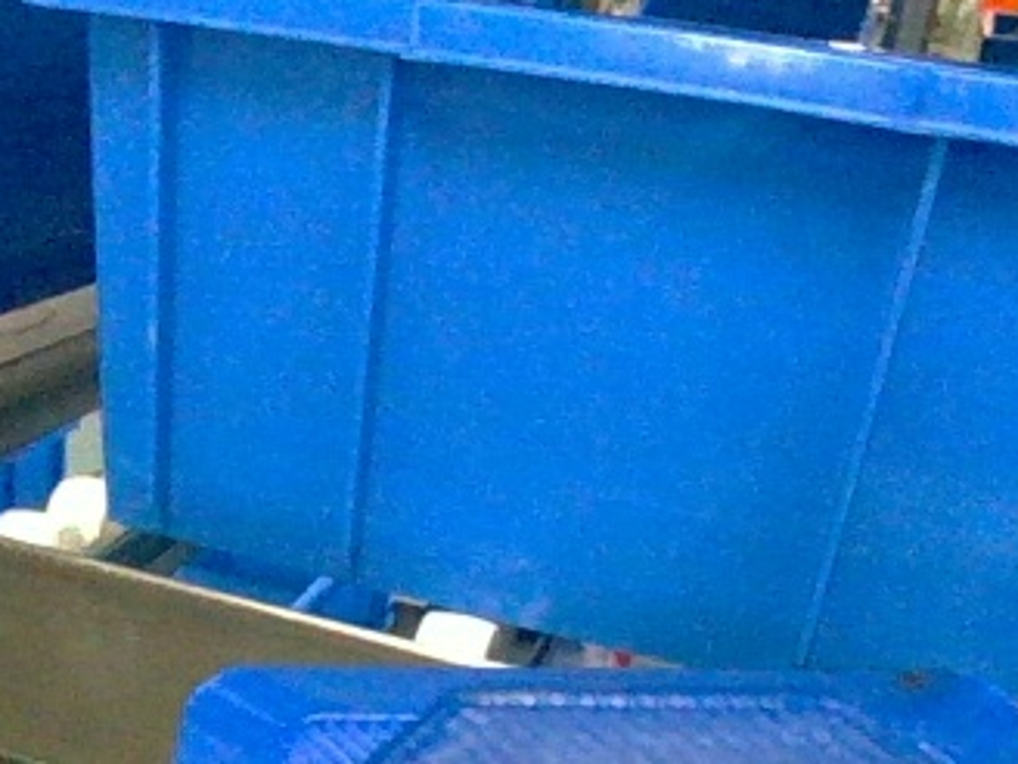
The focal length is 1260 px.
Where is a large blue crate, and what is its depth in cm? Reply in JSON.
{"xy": [802, 417], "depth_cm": 33.1}
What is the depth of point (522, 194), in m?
0.329
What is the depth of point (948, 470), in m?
0.326
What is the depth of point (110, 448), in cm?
39.9
